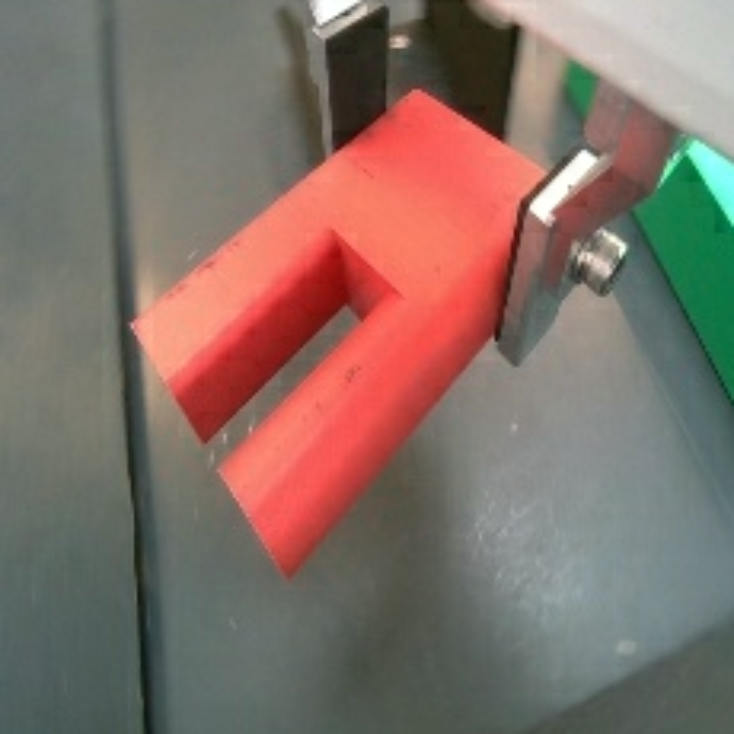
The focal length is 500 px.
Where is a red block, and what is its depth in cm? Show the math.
Position in the image: (410, 224)
Opposite edges: (248, 231), (440, 394)
Size in the image = √((440 − 248)² + (394 − 231)²) = 252 px
Real size ≈ 6.4 cm
Distance from the camera = focal length × real size / size in the image = 500 × 6.4 / 252 = 12.7 cm
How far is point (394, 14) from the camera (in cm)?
37.1
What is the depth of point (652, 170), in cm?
10.0
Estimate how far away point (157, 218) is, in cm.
29.5
